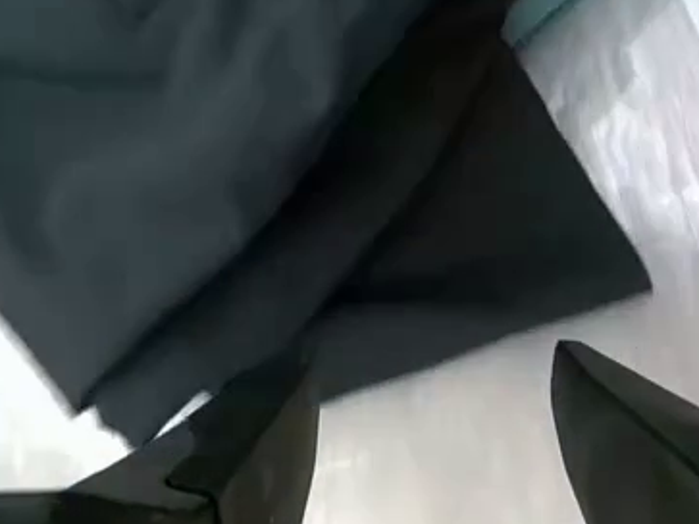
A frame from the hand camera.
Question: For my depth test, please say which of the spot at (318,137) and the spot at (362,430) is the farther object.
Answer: the spot at (362,430)

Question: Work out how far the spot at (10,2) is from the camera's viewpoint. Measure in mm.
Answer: about 177 millimeters

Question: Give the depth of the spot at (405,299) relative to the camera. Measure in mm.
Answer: about 194 millimeters

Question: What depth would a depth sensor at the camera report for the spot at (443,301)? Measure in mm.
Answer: about 191 millimeters

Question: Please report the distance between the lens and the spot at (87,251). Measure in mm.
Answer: about 183 millimeters

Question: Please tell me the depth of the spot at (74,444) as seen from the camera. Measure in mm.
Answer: about 271 millimeters

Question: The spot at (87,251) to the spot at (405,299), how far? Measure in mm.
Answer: about 95 millimeters

